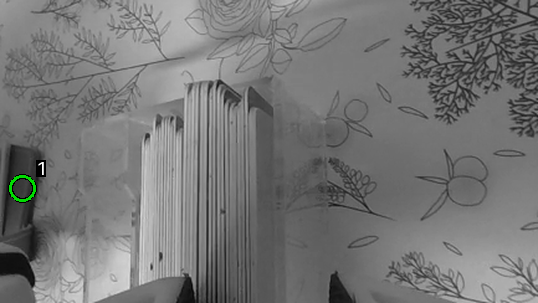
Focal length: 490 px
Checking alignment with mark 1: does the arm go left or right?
left
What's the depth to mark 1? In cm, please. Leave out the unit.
26.8
